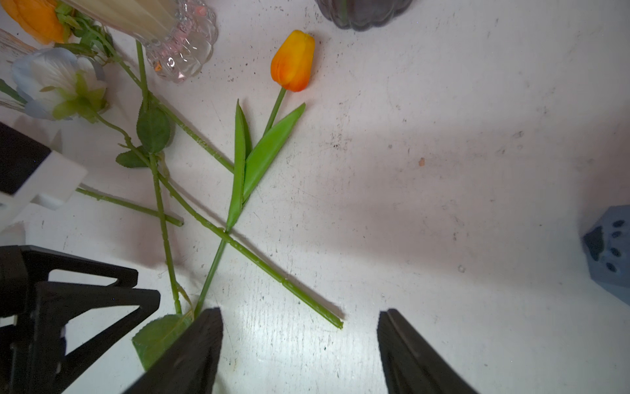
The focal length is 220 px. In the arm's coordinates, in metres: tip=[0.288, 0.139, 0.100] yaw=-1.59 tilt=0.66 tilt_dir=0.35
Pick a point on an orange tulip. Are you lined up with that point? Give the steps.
Orange tulip: pixel (292, 62)
Spot straight below the gripper: (335, 278)
Offset right in the image ≈ -0.029 m
Offset up in the image ≈ 0.167 m
Image right, in the arm's axes = (cos(yaw), sin(yaw)) = (cos(-1.59), sin(-1.59)) = (-0.019, -1.000)
Image up, in the arm's axes = (-sin(yaw), cos(yaw)) = (1.000, -0.019)
Move = offset right · image right + offset up · image up = -0.029 · (-0.019, -1.000) + 0.167 · (1.000, -0.019) = (0.168, 0.026) m
Target = tip + move = (0.288, 0.139) + (0.168, 0.026) = (0.456, 0.165) m
Distance to move = √(0.168² + 0.026²) = 0.170 m
Lined up (within 0.02 m)? 0.170 ≥ 0.02, so no
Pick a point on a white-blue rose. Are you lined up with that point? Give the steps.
White-blue rose: pixel (60, 81)
Spot straight below the gripper: (335, 278)
Offset right in the image ≈ -0.300 m
Offset up in the image ≈ 0.190 m
Image right, in the arm's axes = (cos(yaw), sin(yaw)) = (cos(-1.59), sin(-1.59)) = (-0.019, -1.000)
Image up, in the arm's axes = (-sin(yaw), cos(yaw)) = (1.000, -0.019)
Move = offset right · image right + offset up · image up = -0.300 · (-0.019, -1.000) + 0.190 · (1.000, -0.019) = (0.196, 0.296) m
Target = tip + move = (0.288, 0.139) + (0.196, 0.296) = (0.484, 0.435) m
Distance to move = √(0.196² + 0.296²) = 0.355 m
Lined up (within 0.02 m)? 0.355 ≥ 0.02, so no
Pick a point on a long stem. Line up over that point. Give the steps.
Long stem: pixel (97, 196)
Spot straight below the gripper: (335, 278)
Offset right in the image ≈ -0.297 m
Offset up in the image ≈ 0.075 m
Image right, in the arm's axes = (cos(yaw), sin(yaw)) = (cos(-1.59), sin(-1.59)) = (-0.019, -1.000)
Image up, in the arm's axes = (-sin(yaw), cos(yaw)) = (1.000, -0.019)
Move = offset right · image right + offset up · image up = -0.297 · (-0.019, -1.000) + 0.075 · (1.000, -0.019) = (0.081, 0.296) m
Target = tip + move = (0.288, 0.139) + (0.081, 0.296) = (0.369, 0.435) m
Distance to move = √(0.081² + 0.296²) = 0.307 m
Lined up before the move (within 0.02 m)? 0.307 ≥ 0.02, so no
